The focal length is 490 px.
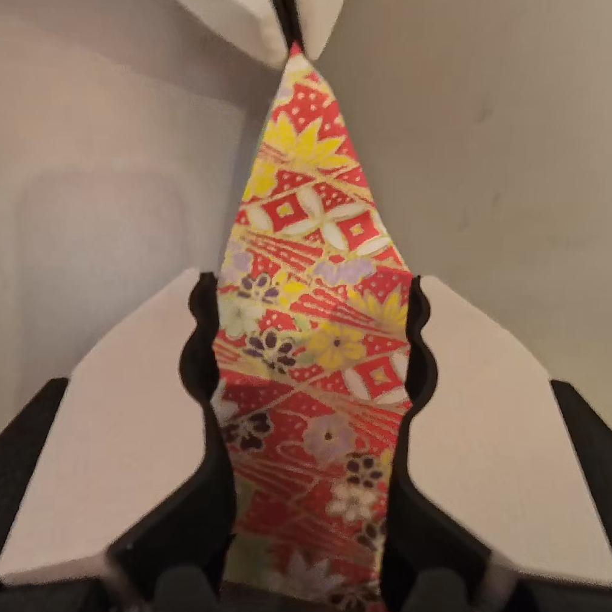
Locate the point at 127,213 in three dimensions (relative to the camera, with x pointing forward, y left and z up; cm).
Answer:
(14.8, 5.3, 2.8)

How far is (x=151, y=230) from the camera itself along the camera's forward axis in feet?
0.48

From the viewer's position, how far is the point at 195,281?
11.8cm

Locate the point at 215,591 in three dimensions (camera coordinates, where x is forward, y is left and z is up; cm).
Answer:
(13.7, 2.6, -8.1)

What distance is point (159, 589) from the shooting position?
57mm

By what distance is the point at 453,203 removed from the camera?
0.15 m

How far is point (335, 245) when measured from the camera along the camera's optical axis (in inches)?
5.27

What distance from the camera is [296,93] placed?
0.12 meters

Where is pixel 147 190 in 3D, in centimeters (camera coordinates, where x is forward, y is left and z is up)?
(14.9, 4.7, 3.5)

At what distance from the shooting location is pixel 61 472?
7.2 cm

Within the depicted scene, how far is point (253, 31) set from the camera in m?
0.11

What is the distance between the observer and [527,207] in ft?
0.48
